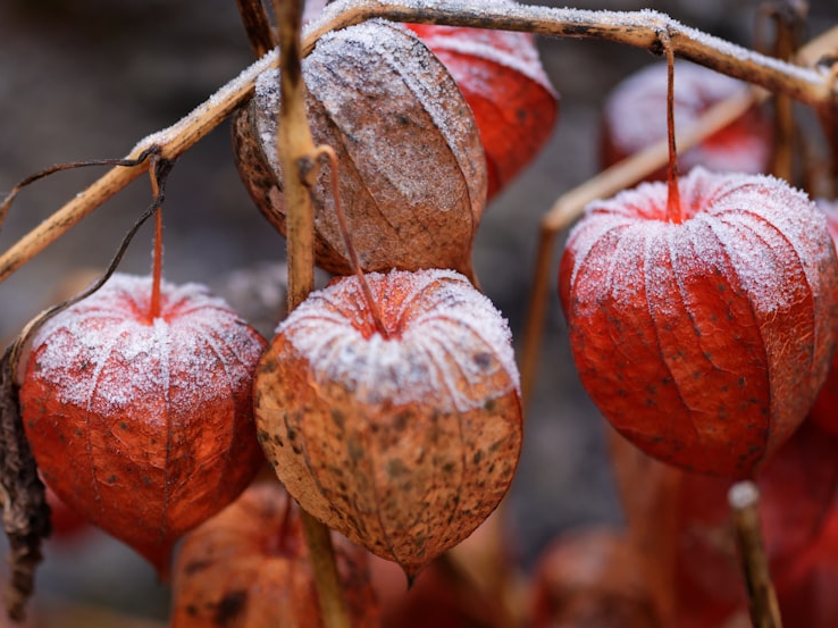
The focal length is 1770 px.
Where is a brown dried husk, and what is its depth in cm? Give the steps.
Location: (393, 411)
Endpoints: (370, 275), (418, 570)
Size in the image = √((418 - 370)² + (570 - 275)²) = 299 px
Real size ≈ 4.9 cm
Depth = focal length × real size / size in the image = 1770 × 4.9 / 299 = 29.0 cm
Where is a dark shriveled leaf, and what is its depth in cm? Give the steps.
Location: (14, 479)
Endpoints: (7, 348), (23, 616)
Size in the image = √((23 - 7)² + (616 - 348)²) = 268 px
Real size ≈ 5.0 cm
Depth = focal length × real size / size in the image = 1770 × 5.0 / 268 = 33.0 cm
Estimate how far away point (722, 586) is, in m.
0.387
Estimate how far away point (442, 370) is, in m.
0.288
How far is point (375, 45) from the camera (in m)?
0.308
